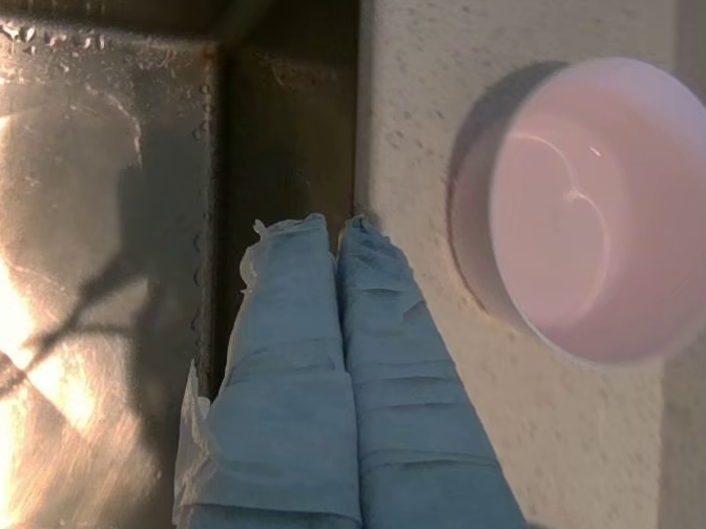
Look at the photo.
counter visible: YES.
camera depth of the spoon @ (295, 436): Not in the image.
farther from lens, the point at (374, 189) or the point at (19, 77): The point at (19, 77).
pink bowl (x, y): (602, 210)
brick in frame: NO.
